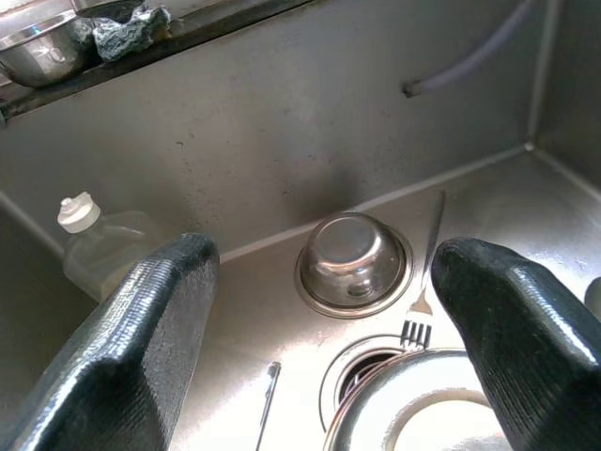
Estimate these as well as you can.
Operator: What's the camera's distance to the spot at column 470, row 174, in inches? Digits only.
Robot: 16.4
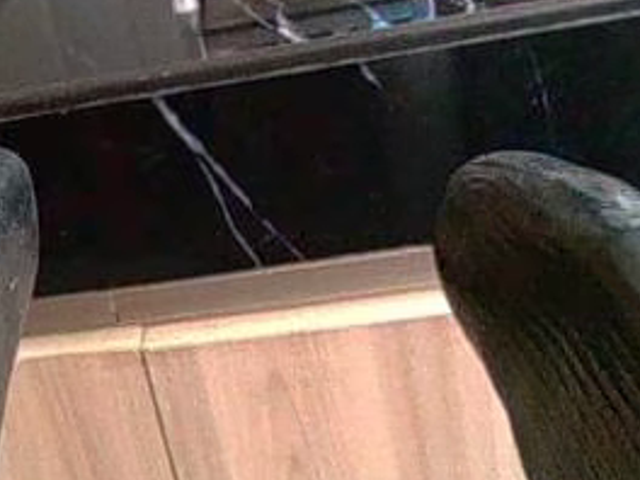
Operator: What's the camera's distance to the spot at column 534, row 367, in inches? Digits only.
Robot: 3.6
